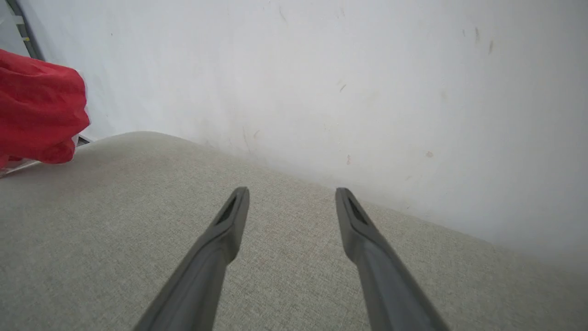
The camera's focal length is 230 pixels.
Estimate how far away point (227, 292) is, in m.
0.179
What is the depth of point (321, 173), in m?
0.466
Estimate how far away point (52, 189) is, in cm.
30.1
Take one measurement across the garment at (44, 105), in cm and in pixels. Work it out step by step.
Physical size ≈ 14.9 cm
Opposite edges: (44, 62), (44, 162)
Size in pixels = 162 - 62 = 100 px
